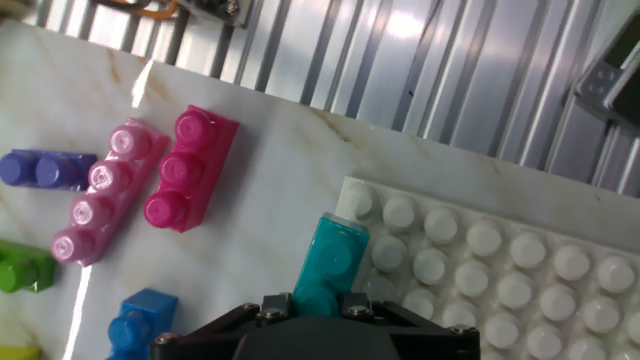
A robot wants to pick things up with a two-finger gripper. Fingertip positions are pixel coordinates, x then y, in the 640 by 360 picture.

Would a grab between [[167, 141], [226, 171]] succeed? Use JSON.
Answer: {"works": true}

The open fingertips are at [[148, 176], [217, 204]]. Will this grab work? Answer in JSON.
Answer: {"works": true}

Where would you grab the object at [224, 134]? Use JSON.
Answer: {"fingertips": [[160, 148], [222, 191]]}

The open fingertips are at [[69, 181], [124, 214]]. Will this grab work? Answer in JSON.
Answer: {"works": false, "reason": "blocked"}

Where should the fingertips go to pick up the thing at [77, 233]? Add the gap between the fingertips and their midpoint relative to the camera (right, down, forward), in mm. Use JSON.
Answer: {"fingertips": [[57, 214], [153, 215]], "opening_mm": 83, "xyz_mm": [-182, 32, 380]}

